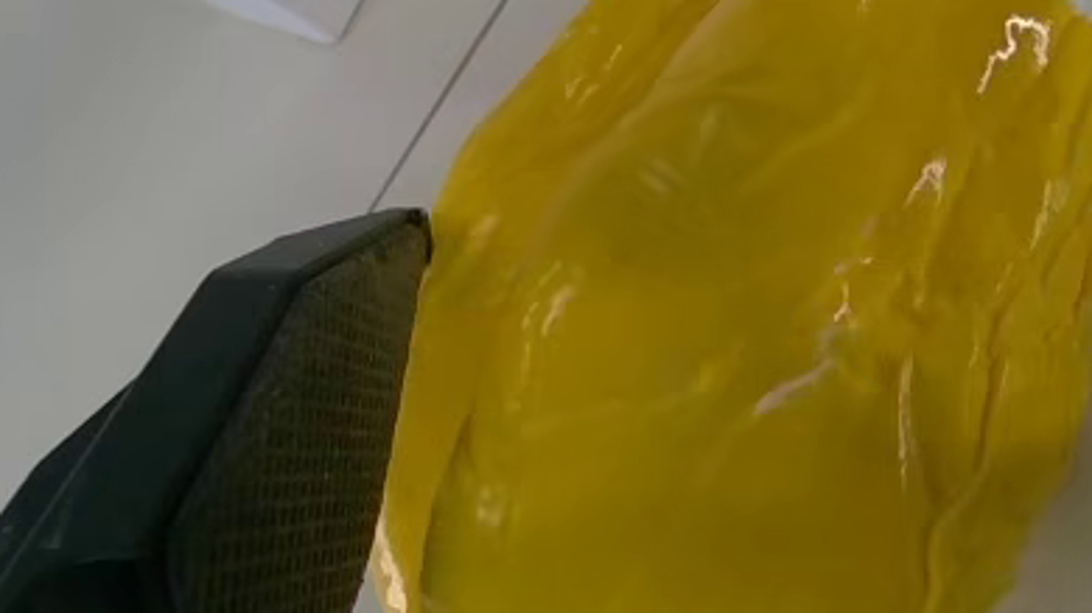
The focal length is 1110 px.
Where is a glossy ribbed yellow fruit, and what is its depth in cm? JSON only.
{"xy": [768, 340], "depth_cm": 8.5}
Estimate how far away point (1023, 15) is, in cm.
9.4
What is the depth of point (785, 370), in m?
0.085
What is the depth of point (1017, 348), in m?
0.089
